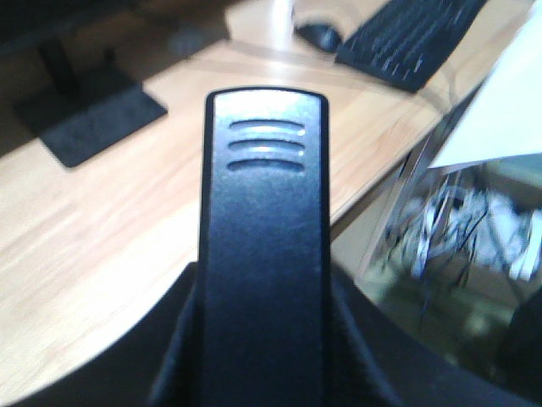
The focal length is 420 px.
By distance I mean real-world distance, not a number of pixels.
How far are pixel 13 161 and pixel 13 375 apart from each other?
305 mm

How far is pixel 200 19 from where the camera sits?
32.05 inches

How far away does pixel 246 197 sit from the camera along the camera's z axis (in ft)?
0.326

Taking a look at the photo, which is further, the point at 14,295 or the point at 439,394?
the point at 14,295

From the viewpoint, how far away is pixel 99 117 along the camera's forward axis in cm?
63.6

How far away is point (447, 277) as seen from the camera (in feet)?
4.044

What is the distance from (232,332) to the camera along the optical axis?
0.080 m

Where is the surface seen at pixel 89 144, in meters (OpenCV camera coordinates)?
(-0.244, -0.058, 0.602)

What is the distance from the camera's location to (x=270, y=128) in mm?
106

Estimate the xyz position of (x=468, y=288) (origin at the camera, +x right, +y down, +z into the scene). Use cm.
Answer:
(60.8, 30.2, 123.3)

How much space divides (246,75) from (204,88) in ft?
0.247

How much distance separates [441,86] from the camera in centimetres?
68.2

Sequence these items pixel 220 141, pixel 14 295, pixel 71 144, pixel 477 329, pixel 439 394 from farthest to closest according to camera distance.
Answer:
pixel 477 329 → pixel 71 144 → pixel 14 295 → pixel 220 141 → pixel 439 394

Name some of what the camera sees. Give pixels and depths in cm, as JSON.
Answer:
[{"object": "stapler", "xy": [263, 230], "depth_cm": 9.6}, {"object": "desk", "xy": [93, 230], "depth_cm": 51.0}]

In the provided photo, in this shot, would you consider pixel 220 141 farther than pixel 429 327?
No

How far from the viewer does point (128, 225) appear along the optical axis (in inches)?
20.20

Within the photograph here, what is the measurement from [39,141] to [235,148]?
60.2 centimetres

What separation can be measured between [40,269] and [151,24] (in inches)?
20.38
